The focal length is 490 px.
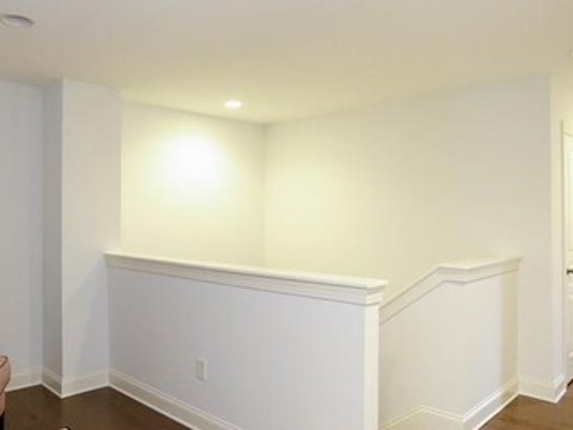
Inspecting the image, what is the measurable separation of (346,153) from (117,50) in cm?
266

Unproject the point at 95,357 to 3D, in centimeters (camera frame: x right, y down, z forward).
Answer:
(-148, 110, 365)

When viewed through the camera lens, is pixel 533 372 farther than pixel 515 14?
Yes

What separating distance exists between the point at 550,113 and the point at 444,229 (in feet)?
3.76

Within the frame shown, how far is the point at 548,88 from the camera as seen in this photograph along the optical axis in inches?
146

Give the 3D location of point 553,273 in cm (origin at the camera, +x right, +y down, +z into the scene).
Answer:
(188, 41, 379)

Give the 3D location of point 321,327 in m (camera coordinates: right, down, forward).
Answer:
(0.15, 0.54, 2.41)

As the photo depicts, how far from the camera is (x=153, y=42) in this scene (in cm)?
271

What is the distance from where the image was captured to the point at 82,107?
3.52 meters

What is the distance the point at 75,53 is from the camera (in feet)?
9.36

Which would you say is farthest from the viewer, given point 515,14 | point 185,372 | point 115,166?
point 115,166

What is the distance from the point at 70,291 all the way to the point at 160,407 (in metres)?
1.07

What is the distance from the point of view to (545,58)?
3.35 m

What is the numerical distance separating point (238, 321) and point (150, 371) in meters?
1.02

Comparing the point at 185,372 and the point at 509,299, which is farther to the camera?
the point at 509,299

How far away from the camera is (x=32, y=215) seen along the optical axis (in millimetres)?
3646

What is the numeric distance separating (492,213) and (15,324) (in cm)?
377

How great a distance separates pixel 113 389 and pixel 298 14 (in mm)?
2952

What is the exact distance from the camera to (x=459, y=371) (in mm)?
3193

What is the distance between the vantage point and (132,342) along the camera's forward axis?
11.5 feet

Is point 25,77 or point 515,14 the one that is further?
point 25,77

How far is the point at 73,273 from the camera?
3.50 m

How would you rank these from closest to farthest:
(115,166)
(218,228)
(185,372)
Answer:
(185,372)
(115,166)
(218,228)
